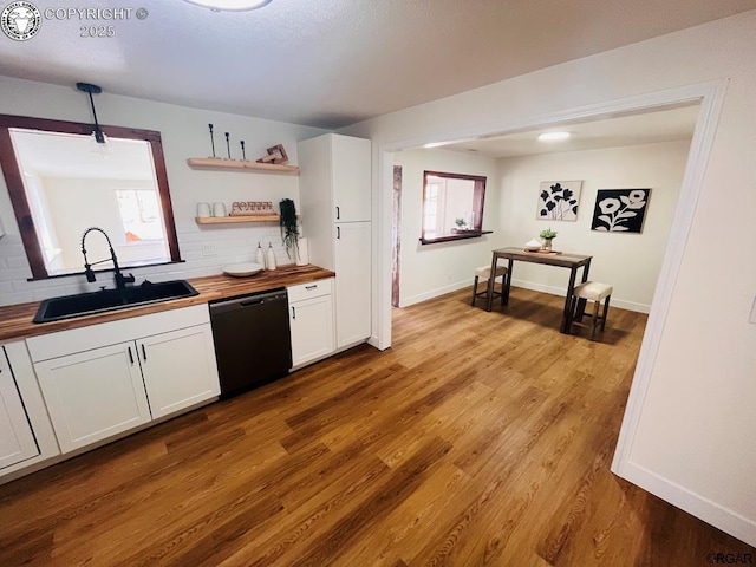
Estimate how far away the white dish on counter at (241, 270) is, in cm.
278.9
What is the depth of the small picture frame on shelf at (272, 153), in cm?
286.7
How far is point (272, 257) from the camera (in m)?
2.988
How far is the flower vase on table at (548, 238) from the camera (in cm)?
426.2
